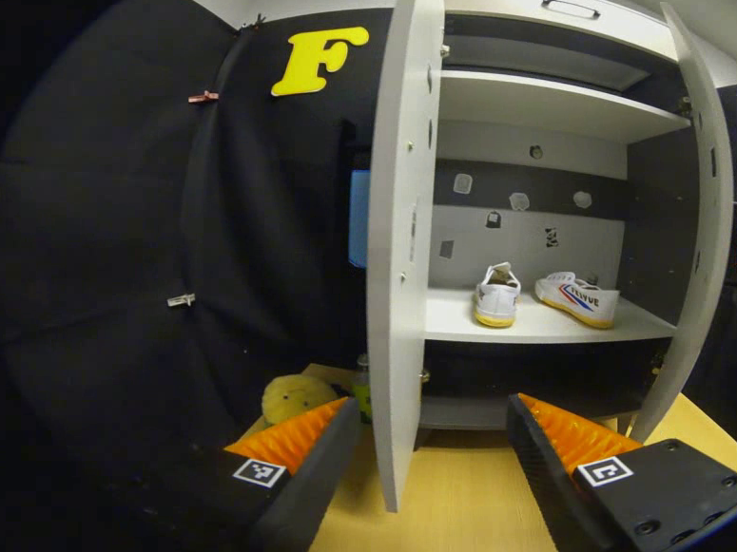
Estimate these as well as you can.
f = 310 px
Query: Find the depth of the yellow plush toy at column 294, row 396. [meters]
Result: roughly 0.550 m
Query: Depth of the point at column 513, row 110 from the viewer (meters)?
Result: roughly 0.466 m
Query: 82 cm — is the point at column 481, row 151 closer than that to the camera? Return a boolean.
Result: true
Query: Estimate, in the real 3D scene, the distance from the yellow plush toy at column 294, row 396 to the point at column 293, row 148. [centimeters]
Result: roughly 70.3 cm
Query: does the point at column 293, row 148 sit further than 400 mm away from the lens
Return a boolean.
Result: true
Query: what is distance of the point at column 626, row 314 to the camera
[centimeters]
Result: roughly 42.6 cm
